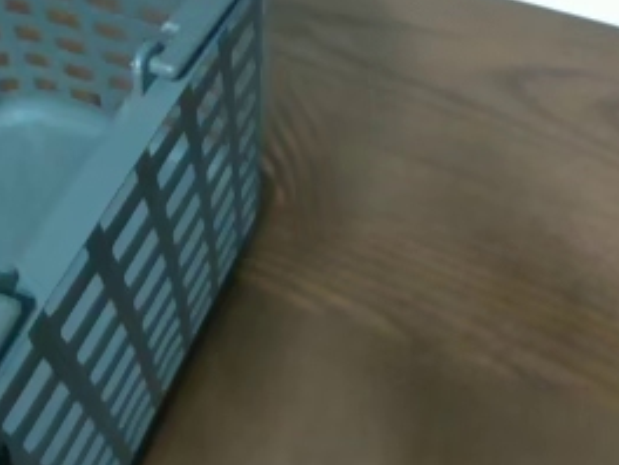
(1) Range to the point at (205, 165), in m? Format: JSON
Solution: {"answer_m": 0.357}
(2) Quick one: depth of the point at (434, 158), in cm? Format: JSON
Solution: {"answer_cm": 57.6}
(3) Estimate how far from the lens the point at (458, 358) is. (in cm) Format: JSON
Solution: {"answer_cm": 49.2}
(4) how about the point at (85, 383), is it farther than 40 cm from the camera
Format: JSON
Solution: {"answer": false}
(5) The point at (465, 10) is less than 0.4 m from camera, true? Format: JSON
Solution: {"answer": false}
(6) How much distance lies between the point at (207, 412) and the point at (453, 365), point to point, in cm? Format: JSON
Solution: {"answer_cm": 15.8}
